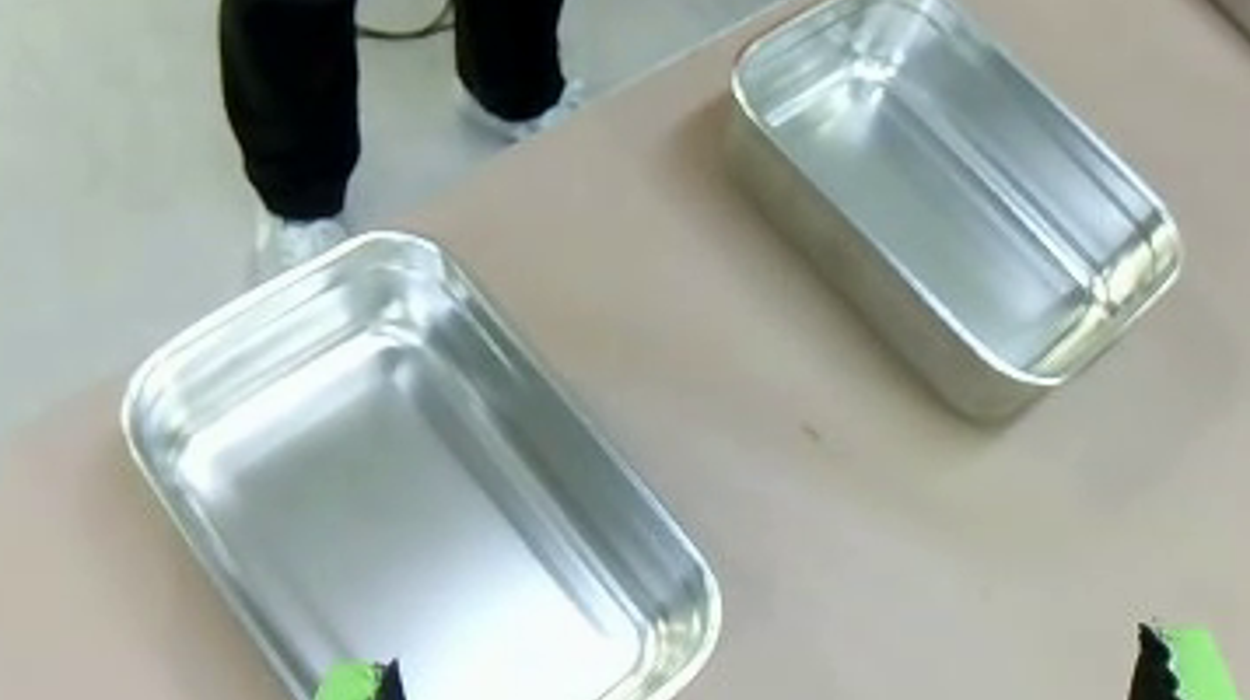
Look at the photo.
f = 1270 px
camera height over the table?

0.431 meters

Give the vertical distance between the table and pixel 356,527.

0.000 meters

